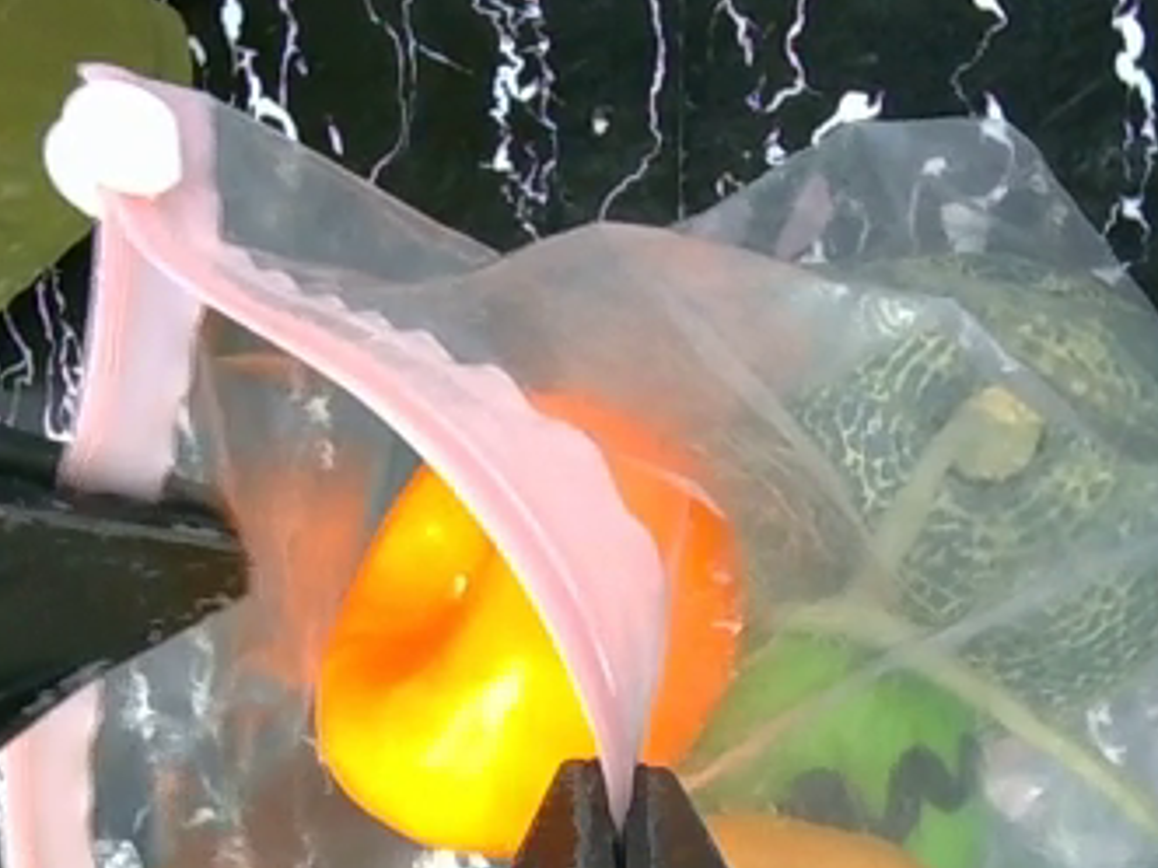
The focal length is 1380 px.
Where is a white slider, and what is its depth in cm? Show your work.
Pixel: (113, 141)
Edge pixels: (48, 162), (171, 123)
Apparent size = √((171 − 48)² + (162 − 123)²) = 129 px
Real size ≈ 1.6 cm
Distance = focal length × real size ÷ apparent size = 1380 × 1.6 ÷ 129 = 17.1 cm
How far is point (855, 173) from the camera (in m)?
0.401
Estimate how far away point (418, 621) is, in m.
0.233
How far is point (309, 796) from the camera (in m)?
0.242
